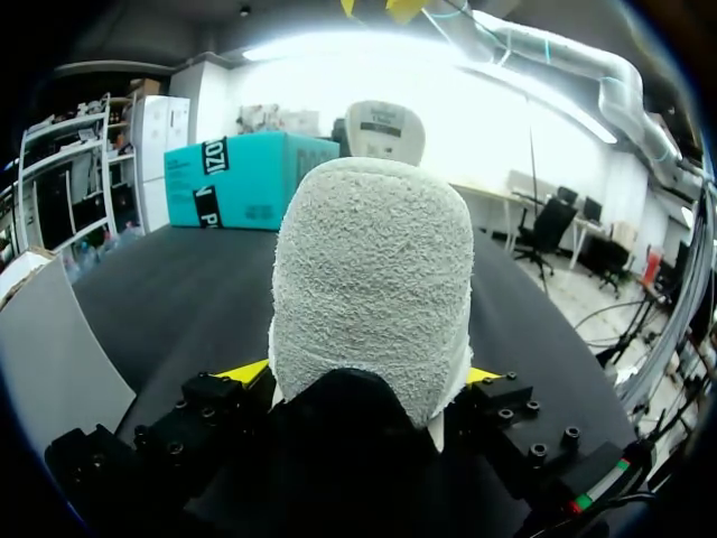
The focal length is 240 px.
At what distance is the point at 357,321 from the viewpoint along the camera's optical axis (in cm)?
6.3

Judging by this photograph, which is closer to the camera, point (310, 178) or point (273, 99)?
point (310, 178)

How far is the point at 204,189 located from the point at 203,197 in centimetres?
1.5

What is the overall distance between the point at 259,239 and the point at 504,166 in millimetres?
3470

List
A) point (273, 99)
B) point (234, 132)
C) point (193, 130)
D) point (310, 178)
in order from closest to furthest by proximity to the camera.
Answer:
point (310, 178) < point (193, 130) < point (273, 99) < point (234, 132)

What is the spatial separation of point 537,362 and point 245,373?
20.6cm

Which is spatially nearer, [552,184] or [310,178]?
[310,178]

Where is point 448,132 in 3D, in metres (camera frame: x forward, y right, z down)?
(2.516, 1.168, -1.848)

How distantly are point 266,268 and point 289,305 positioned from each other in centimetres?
20.2

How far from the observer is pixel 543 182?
2580mm

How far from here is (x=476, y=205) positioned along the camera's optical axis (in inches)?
117.57

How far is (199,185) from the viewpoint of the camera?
0.325m

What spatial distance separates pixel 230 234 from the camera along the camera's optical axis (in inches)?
13.35

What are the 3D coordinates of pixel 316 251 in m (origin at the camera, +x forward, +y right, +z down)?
(0.062, -0.011, -0.006)

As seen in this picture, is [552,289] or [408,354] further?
[552,289]

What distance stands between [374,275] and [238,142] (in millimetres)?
359

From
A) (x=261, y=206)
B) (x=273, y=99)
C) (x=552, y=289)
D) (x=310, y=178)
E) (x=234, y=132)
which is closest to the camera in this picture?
(x=310, y=178)

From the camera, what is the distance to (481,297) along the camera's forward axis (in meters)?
0.231

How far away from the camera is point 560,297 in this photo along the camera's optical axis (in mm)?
1758

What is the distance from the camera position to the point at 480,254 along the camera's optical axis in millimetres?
350

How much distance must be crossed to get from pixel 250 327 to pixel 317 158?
39.7 cm

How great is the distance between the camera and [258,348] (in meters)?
0.148

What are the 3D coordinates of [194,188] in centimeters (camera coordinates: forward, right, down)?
(32.9, -29.4, -15.4)
